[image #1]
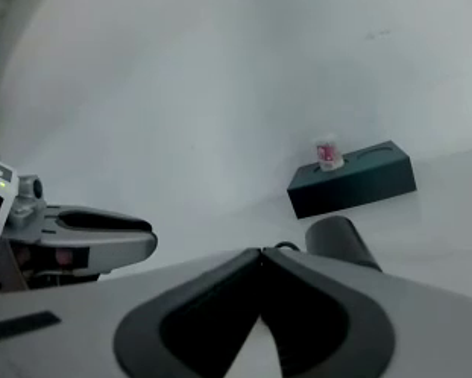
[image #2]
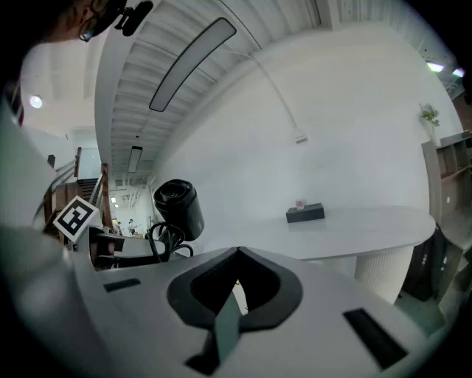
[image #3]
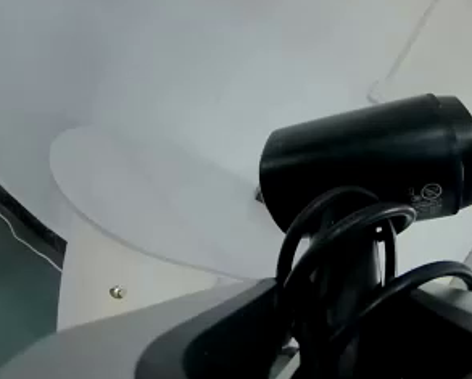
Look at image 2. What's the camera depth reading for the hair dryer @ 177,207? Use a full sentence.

Looking through the camera, the hair dryer @ 177,207 is about 6.1 inches away.

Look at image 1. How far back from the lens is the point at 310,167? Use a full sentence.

The z-distance from the camera to the point at 310,167 is 20.8 inches.

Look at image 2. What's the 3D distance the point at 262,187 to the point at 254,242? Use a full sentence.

The estimated distance from the point at 254,242 to the point at 262,187 is 21.1 inches.

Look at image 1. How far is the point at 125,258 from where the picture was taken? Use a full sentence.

The picture puts the point at 125,258 at a depth of 7.6 inches.

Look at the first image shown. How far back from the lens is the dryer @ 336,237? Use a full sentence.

In camera coordinates, the dryer @ 336,237 has a depth of 9.6 inches.

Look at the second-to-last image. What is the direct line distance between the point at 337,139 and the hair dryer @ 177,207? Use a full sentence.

The point at 337,139 and the hair dryer @ 177,207 are 38.1 inches apart.

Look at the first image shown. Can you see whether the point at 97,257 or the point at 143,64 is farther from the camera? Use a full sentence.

Seen from the camera, of the point at 97,257 and the point at 143,64 the further one is the point at 143,64.

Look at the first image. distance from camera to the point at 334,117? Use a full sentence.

In camera coordinates, the point at 334,117 has a depth of 19.5 inches.

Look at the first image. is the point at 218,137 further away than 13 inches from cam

yep

